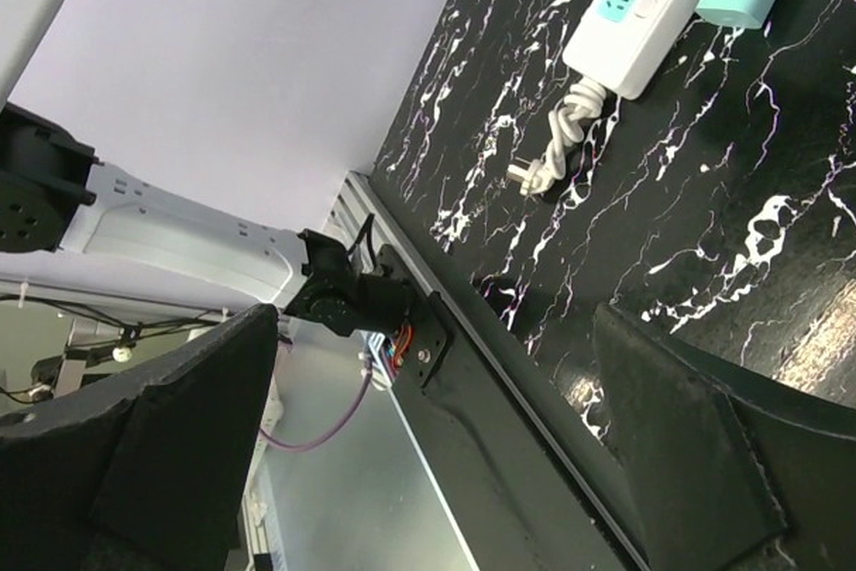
Is the white power strip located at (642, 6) positioned left of the gripper? True or false?
=> false
Does a forward move of 75 centimetres take the gripper's fingertips past the white power strip? True or false?
=> true
